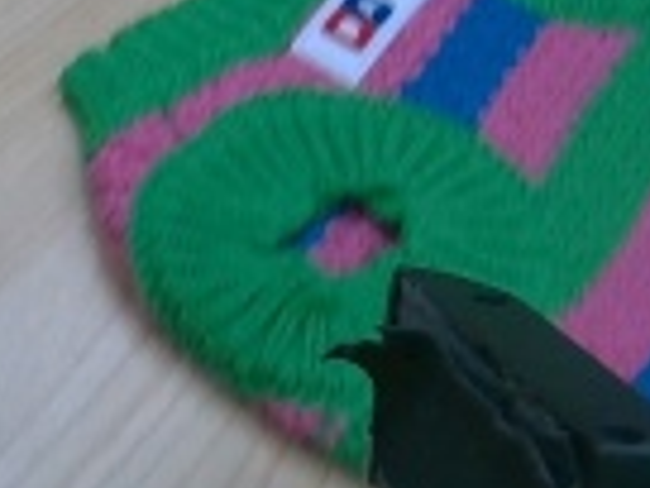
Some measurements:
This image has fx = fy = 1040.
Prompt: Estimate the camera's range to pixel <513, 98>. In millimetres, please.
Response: 201 millimetres

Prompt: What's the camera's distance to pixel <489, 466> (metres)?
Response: 0.082 metres

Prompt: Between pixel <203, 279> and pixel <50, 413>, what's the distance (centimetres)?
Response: 3.3 centimetres

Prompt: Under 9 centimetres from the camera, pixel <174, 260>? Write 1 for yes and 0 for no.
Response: 0

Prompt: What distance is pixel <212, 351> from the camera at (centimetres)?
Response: 16.2 centimetres

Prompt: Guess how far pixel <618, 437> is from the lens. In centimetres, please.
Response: 7.6 centimetres

